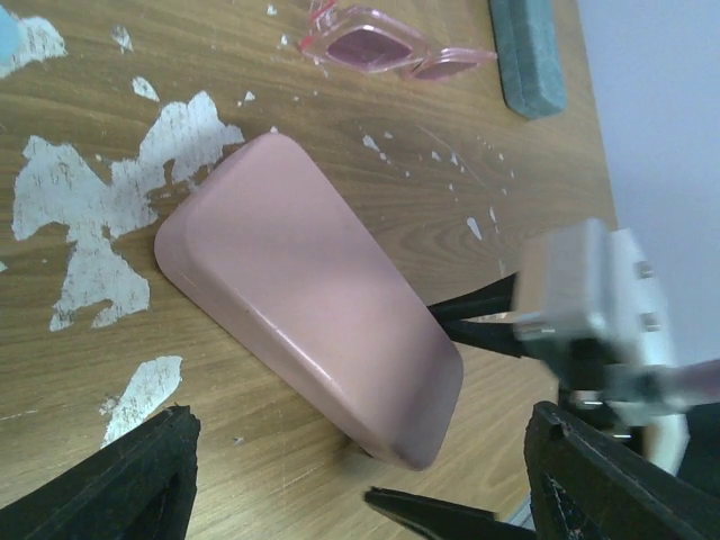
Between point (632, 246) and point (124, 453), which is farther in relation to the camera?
point (632, 246)

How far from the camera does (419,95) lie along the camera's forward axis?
300 mm

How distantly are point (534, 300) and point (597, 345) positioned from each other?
2.0 centimetres

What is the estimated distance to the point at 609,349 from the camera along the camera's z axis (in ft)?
0.373

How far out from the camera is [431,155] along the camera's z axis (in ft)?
0.988

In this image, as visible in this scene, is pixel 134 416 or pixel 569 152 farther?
pixel 569 152

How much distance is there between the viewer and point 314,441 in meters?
0.199

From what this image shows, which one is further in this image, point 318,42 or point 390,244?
point 390,244

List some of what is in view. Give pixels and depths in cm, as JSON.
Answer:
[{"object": "oblong pink case", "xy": [304, 293], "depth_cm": 16.8}]

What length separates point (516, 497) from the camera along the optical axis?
322 mm

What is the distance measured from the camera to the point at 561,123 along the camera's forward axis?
0.512 meters

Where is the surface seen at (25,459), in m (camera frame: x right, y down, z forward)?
(-0.096, 0.053, 0.126)

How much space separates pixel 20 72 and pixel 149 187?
0.161 ft

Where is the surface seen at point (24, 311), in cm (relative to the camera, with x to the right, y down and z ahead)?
(-10.0, 1.1, 13.0)

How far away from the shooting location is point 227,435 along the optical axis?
6.71 inches

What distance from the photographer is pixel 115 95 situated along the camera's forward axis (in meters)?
0.157

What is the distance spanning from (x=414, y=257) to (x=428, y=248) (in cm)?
1.7

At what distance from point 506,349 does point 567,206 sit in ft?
1.034
